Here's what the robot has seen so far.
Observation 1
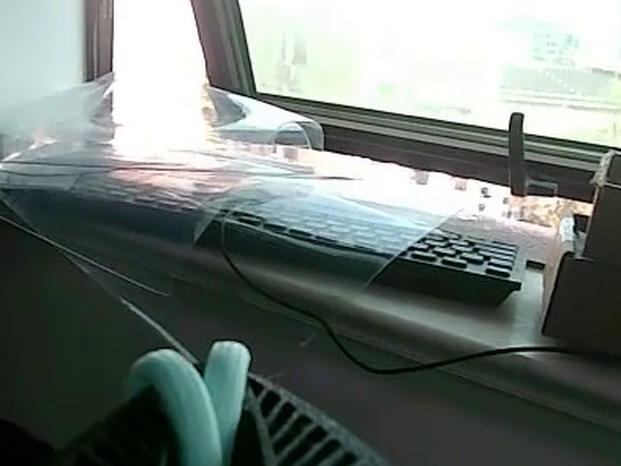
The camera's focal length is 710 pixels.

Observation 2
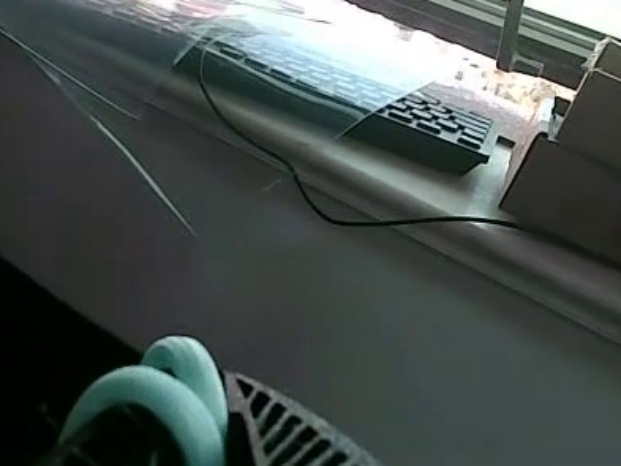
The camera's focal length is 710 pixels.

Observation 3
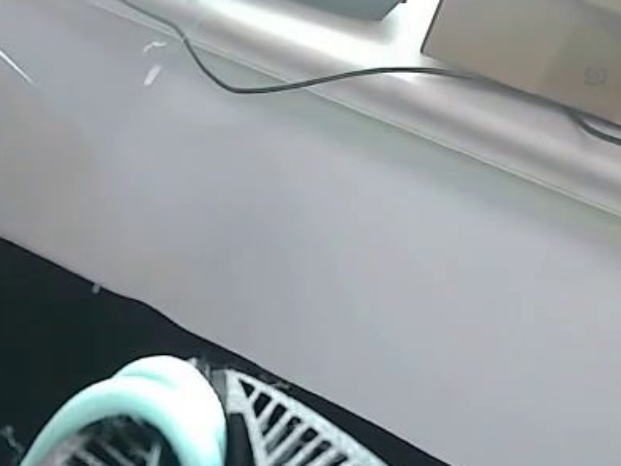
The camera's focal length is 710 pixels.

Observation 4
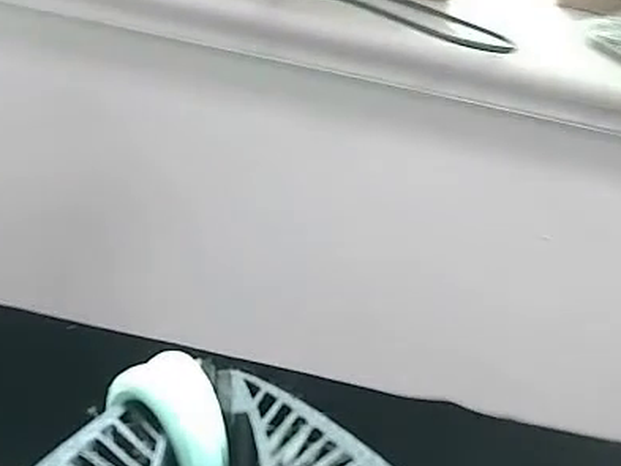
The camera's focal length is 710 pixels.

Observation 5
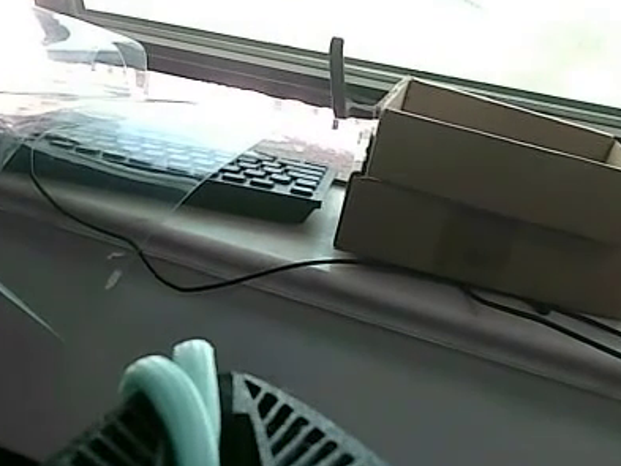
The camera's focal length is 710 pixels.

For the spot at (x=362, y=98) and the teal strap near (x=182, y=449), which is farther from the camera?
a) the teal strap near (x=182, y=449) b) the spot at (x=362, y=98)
b
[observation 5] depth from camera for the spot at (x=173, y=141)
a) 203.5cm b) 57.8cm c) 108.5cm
b
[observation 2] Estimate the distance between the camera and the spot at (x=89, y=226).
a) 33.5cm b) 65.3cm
b
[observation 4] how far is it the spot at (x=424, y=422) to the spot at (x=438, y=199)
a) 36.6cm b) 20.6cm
b
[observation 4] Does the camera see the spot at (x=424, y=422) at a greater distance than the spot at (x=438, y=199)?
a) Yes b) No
a
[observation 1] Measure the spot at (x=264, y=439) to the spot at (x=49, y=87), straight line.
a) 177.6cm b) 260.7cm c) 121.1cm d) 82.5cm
d
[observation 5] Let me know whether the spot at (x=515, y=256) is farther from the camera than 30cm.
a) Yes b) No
a
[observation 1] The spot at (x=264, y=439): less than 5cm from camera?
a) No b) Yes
a
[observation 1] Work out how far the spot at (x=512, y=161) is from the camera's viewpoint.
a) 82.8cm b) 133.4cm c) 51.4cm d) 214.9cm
a
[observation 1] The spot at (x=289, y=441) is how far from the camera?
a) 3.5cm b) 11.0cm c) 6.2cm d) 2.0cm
b
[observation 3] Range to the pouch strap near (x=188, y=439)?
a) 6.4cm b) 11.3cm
b
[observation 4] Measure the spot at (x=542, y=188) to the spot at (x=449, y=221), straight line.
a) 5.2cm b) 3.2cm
a
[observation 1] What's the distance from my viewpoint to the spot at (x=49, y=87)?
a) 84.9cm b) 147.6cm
a
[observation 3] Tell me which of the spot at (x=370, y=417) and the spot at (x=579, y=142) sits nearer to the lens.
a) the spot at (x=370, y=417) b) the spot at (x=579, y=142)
b
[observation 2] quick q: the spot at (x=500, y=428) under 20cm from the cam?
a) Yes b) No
b
